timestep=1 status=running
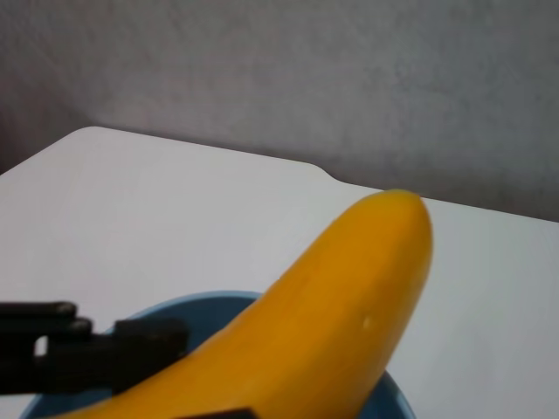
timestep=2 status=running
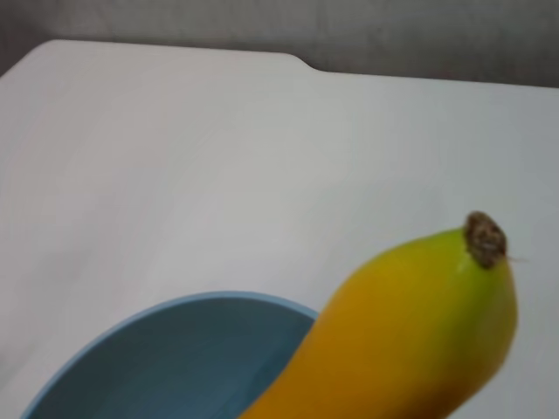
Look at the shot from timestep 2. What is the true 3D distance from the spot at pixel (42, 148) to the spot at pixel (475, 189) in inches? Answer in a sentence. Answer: My estimate is 17.1 inches.
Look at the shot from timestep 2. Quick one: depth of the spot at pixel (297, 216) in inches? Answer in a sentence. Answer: It's 15.6 inches away.
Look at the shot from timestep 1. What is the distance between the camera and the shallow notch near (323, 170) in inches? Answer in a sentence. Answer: It's 23.8 inches away.
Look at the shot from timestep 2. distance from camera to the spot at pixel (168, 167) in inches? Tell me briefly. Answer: Somewhere near 18.9 inches.
